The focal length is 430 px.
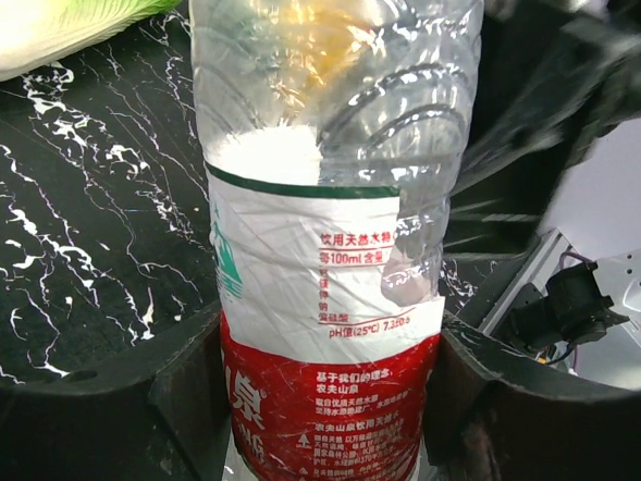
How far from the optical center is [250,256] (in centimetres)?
8.2

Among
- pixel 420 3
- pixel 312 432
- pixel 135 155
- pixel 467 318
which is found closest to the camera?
pixel 420 3

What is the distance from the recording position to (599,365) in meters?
0.672

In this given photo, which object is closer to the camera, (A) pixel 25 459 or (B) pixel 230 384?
(A) pixel 25 459

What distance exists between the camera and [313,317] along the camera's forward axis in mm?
82

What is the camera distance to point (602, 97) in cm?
14.9

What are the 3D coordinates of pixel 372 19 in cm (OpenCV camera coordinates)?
(0.8, -3.5, 6.6)

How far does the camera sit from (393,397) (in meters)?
0.090

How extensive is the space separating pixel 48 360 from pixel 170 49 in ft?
1.384

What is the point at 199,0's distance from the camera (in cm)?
7.4

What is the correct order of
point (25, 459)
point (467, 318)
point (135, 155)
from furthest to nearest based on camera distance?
point (467, 318)
point (135, 155)
point (25, 459)

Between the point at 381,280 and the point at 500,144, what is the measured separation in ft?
0.364

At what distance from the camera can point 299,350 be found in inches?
3.32

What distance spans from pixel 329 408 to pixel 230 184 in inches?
1.93

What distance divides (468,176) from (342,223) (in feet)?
0.362

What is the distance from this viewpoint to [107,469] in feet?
0.203

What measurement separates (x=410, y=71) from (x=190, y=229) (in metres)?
0.409

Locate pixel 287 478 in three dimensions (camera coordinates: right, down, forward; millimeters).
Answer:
(-7, 54, 95)

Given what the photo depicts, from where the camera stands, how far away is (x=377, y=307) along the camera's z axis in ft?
0.268

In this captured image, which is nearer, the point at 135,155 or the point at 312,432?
the point at 312,432

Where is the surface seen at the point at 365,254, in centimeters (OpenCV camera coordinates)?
(0.8, 0.2, 7.7)

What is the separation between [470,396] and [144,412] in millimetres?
59

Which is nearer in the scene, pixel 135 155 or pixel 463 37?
pixel 463 37
